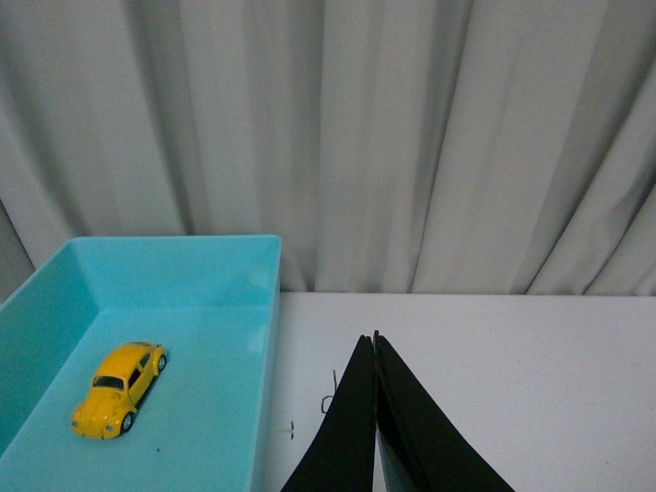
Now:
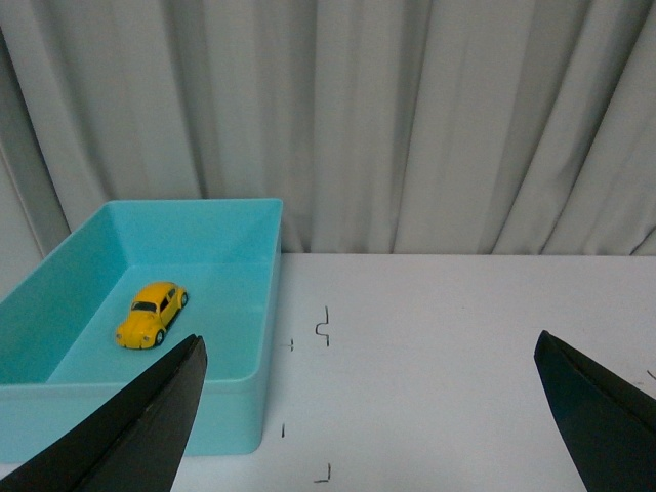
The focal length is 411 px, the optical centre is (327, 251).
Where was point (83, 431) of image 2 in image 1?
on the gripper
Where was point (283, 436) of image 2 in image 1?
out of view
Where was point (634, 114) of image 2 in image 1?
out of view
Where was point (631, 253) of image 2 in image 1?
out of view
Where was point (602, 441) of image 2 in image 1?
on the gripper
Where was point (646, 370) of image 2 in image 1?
out of view
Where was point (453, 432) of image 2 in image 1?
out of view
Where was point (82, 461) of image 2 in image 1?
on the gripper
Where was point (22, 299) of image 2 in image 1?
out of view
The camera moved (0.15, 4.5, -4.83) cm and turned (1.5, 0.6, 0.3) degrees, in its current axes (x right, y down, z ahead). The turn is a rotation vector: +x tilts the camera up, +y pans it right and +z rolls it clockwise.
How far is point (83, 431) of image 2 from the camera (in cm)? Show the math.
Match in image 1: it moves with the camera, so can't triangulate
Depth ≈ 6.8 cm
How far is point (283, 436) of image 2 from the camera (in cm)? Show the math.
Match in image 1: out of view, so can't triangulate
Depth ≈ 36.3 cm
